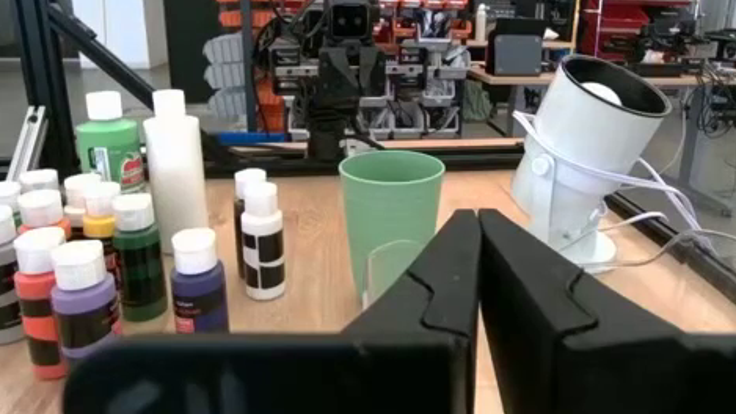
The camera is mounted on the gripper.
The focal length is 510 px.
Is the red paint bottle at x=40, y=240 right or left of the gripper's fingertips from this viewpoint?
left
Avoiding the red paint bottle: gripper up or down in frame?
up
